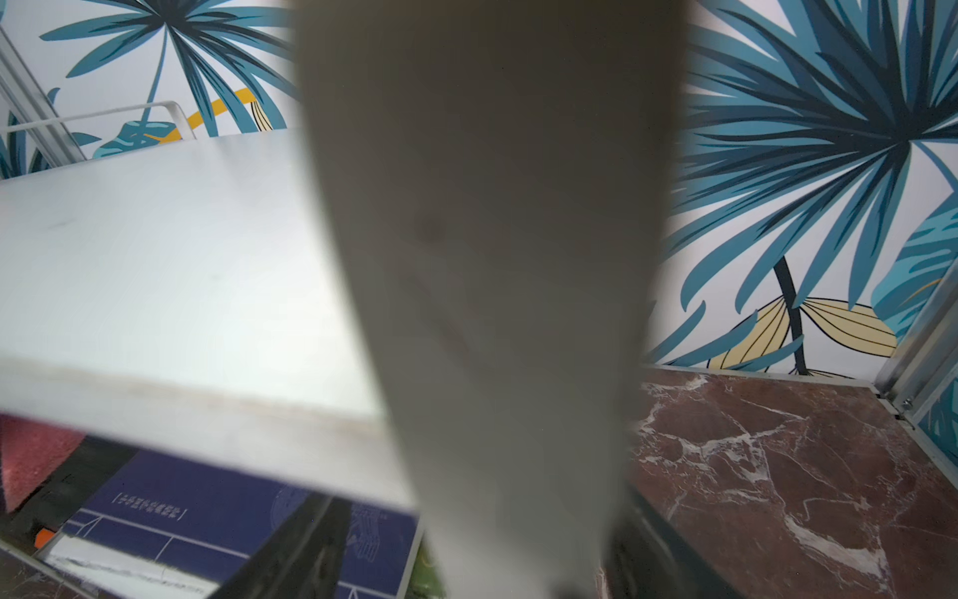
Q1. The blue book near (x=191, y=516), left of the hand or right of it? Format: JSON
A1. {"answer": "left"}

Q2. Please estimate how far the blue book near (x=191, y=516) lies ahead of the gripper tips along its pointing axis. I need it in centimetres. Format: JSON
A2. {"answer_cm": 4.1}

